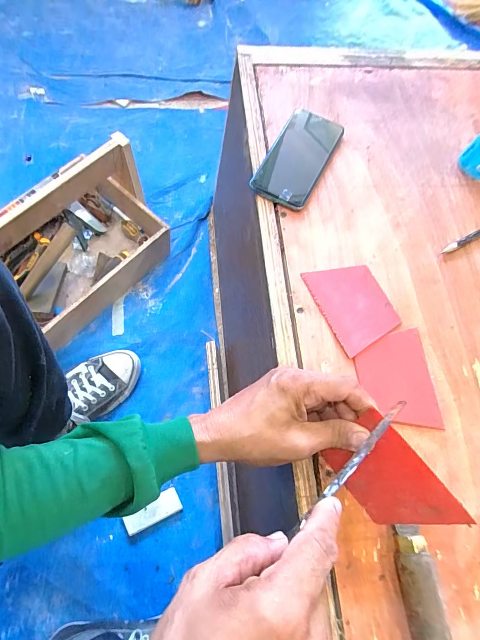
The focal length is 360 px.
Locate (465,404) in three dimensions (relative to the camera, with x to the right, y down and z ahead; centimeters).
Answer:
(23.1, 9.4, 40.7)

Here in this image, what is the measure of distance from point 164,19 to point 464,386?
1.235m

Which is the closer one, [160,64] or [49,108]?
[49,108]

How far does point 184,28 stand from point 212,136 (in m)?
0.401

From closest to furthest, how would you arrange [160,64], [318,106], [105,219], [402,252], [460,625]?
1. [460,625]
2. [402,252]
3. [318,106]
4. [105,219]
5. [160,64]

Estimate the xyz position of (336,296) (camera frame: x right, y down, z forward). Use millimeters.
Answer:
(103, -22, 431)

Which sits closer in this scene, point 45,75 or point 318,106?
point 318,106

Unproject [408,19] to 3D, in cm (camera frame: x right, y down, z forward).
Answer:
(45.9, -84.5, 122.5)

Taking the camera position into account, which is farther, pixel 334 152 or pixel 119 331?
pixel 119 331

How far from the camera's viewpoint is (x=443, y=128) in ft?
1.885

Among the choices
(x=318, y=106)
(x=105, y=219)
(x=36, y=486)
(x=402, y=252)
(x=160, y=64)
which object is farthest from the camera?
(x=160, y=64)

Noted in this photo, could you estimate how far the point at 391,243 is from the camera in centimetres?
47.8

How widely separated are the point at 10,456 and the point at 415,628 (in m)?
0.371

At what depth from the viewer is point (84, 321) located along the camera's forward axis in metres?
0.686

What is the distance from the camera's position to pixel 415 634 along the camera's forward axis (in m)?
0.287

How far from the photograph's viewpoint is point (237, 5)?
3.770 feet

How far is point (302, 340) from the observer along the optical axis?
407 millimetres

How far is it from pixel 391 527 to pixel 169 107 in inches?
40.57

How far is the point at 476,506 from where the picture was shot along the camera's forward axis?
361 mm

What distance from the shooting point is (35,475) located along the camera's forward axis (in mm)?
267

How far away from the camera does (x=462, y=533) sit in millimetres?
345

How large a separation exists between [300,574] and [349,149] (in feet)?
1.663

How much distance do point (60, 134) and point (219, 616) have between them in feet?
3.397
